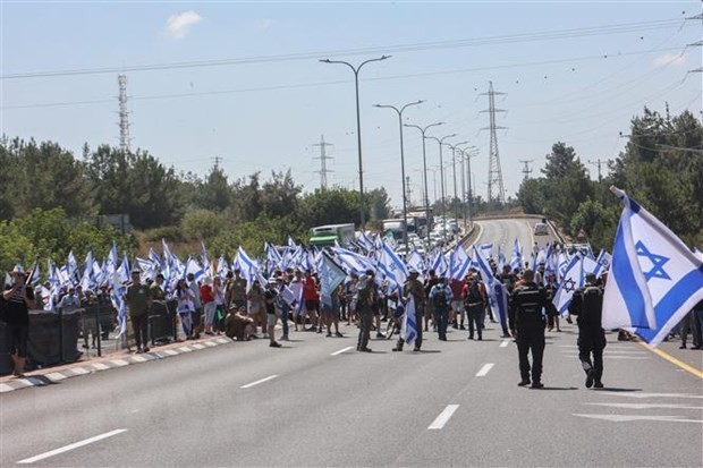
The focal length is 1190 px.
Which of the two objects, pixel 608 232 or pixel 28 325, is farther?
pixel 608 232

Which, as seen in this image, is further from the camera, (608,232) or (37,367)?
(608,232)

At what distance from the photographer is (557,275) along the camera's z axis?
35812 millimetres

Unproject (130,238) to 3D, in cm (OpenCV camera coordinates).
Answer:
(-1388, 29, 7519)

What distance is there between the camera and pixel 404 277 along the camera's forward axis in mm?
31266

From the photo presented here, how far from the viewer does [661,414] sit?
1368 cm

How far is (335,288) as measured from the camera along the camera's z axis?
1210 inches

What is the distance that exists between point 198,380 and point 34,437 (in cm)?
640

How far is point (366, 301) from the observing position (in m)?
24.6

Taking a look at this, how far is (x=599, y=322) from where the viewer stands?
1659 centimetres

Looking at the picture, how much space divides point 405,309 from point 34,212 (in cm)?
4202

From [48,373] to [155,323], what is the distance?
6.72 meters

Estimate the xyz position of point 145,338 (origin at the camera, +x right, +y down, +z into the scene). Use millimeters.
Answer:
(-4546, 2304, 26391)

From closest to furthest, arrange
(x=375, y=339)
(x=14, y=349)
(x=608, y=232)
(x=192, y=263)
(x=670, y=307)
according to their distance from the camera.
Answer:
1. (x=670, y=307)
2. (x=14, y=349)
3. (x=375, y=339)
4. (x=192, y=263)
5. (x=608, y=232)

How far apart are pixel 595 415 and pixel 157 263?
29.6 metres

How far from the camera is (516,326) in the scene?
16875 millimetres

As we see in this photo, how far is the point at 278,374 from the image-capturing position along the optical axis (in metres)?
20.0

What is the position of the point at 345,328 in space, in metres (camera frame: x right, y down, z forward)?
(-0.19, 2.81, 35.69)

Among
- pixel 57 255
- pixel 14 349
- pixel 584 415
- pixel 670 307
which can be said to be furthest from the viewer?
pixel 57 255

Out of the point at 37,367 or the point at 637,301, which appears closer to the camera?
the point at 637,301

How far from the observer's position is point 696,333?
2483cm

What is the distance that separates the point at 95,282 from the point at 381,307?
34.0 feet

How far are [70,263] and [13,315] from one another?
2118 cm
